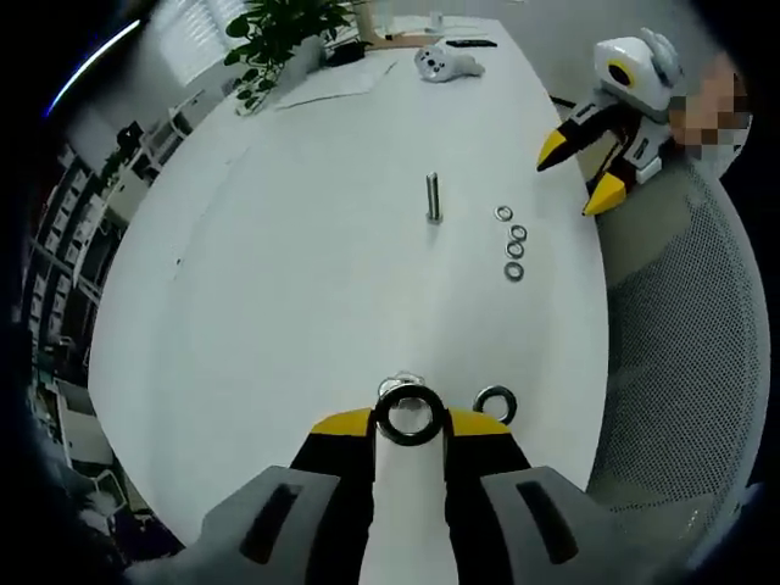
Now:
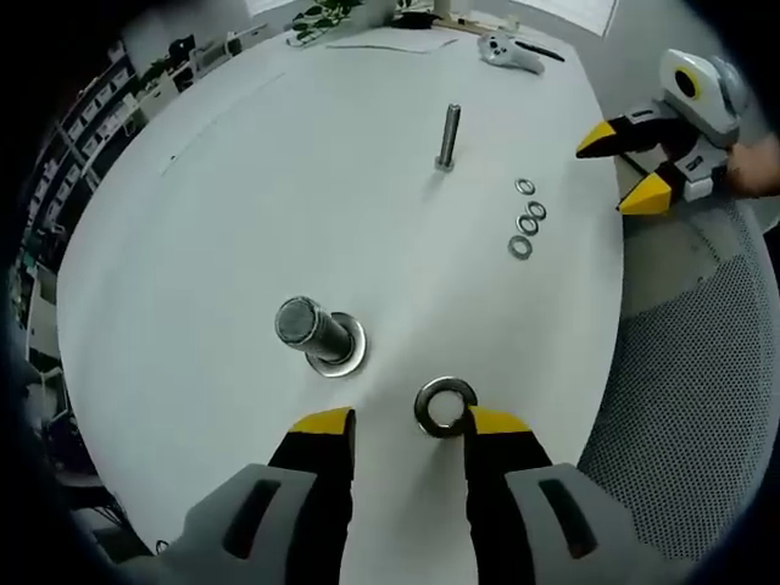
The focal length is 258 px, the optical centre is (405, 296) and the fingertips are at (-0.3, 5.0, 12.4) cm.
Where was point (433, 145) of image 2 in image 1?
[422, 204]
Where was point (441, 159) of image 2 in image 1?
[431, 215]
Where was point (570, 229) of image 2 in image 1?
[549, 238]
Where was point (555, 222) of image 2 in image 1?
[535, 237]
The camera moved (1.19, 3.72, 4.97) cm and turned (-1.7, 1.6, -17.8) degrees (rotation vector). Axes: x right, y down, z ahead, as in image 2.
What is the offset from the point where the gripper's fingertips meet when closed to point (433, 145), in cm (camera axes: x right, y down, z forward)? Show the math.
Match in image 1: (422, 204)
Lens distortion: too large to triangulate
Estimated depth ≈ 21.1 cm
Right of the camera ≈ 2.6 cm
Down from the camera ≈ -14.1 cm
From the fingertips = (right, down, depth) - fingertips = (2.6, -14.1, 21.1) - (-0.3, 5.0, 12.4) = (2.9, -19.1, 8.7) cm
Would closing now pinch that exact spot? no
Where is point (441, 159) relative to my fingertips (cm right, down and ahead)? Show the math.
Match in image 1: (431, 215)
Lens distortion: too large to triangulate
Estimated depth ≈ 19.2 cm
Right of the camera ≈ 3.1 cm
Down from the camera ≈ -11.5 cm
From the fingertips = (right, down, depth) - fingertips = (3.1, -11.5, 19.2) - (-0.3, 5.0, 12.4) = (3.4, -16.5, 6.8) cm
Would closing now pinch that exact spot? no
